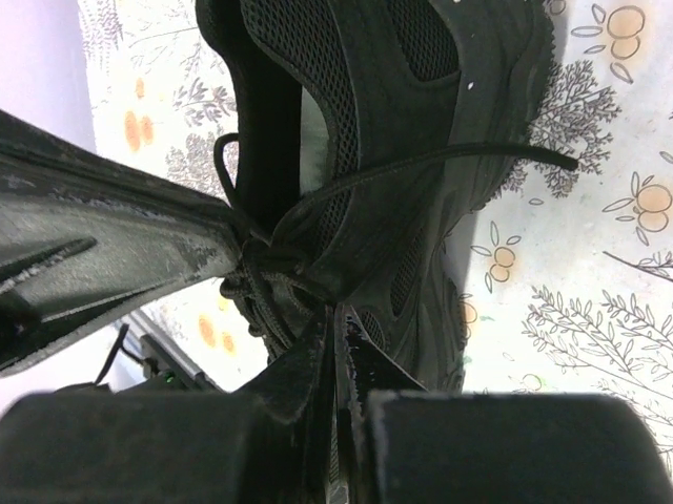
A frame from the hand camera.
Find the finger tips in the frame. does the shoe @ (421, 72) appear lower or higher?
Higher
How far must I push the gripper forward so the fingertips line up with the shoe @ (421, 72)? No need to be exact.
5 cm
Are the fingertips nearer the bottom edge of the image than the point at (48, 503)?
No
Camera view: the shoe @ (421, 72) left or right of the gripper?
Right
